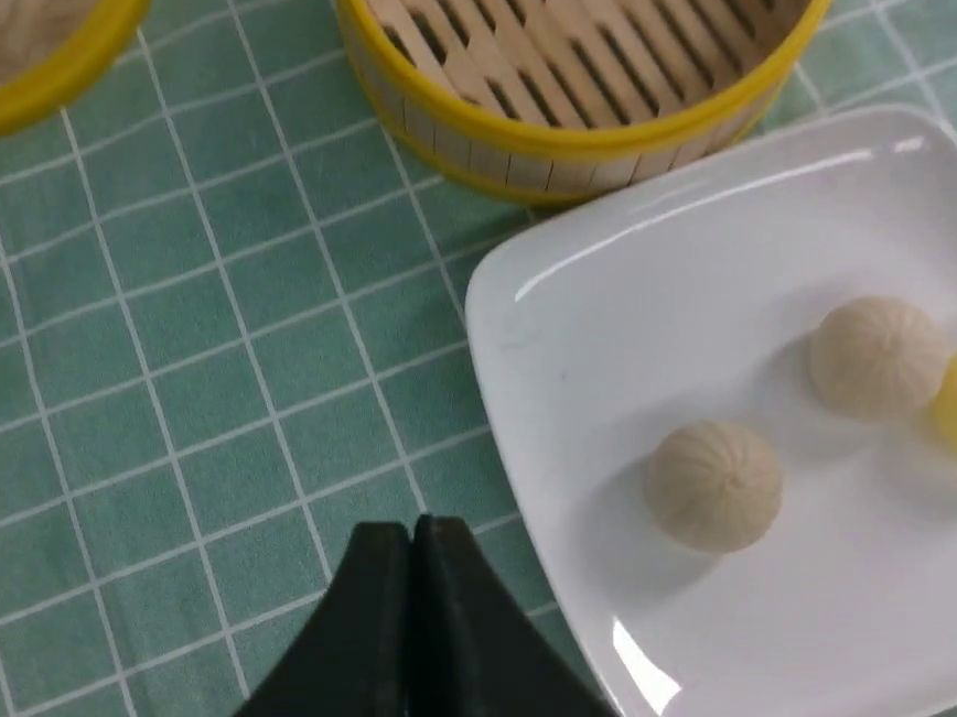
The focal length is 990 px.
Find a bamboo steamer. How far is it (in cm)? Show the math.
Pixel: (572, 49)
Endpoints: (352, 64), (793, 64)
Size in the image = 793 − 352 = 441 px
Real size ≈ 18.6 cm
Distance = focal length × real size / size in the image = 990 × 18.6 / 441 = 41.8 cm
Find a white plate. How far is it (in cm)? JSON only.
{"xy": [646, 307], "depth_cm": 44.2}
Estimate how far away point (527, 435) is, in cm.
42.9
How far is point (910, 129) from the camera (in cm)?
47.0
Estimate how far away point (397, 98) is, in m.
0.440
